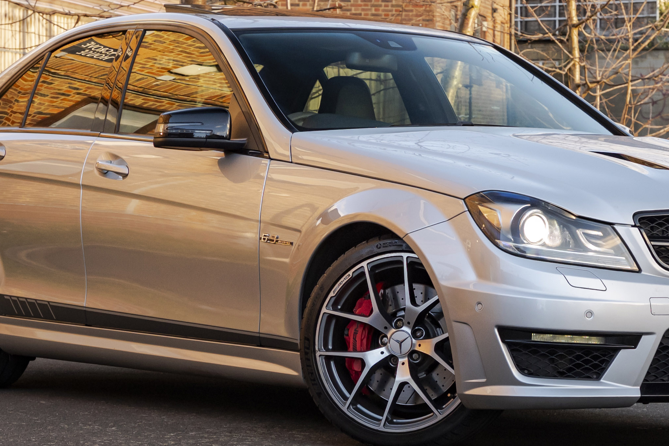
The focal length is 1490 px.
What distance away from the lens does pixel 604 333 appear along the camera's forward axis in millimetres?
4732

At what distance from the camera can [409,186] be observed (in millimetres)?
5086

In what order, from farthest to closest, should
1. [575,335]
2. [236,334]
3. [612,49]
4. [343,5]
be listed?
1. [343,5]
2. [612,49]
3. [236,334]
4. [575,335]

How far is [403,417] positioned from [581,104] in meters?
2.19

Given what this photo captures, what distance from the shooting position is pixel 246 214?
221 inches

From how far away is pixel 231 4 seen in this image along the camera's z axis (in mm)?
12824

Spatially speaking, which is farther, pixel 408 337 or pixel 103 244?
pixel 103 244

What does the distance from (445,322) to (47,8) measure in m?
13.0

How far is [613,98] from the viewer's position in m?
28.2

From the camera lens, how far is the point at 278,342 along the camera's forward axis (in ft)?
18.1

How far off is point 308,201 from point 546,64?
1155 centimetres

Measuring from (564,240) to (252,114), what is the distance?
1.54 m

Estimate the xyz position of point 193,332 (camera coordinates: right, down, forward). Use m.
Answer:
(-0.55, 0.42, 5.86)

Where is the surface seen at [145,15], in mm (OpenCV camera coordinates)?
(-844, -928, 6688)

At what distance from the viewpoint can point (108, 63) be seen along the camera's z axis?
21.7ft

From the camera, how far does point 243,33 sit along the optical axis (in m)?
6.19

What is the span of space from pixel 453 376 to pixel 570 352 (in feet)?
1.37

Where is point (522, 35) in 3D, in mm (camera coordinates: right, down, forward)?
(1904, -1906, 15031)

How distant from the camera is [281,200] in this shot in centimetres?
551

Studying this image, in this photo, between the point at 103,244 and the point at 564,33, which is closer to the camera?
the point at 103,244

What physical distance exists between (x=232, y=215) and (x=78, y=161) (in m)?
1.05

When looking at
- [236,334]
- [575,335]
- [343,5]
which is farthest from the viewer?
[343,5]

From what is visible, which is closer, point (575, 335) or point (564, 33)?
point (575, 335)
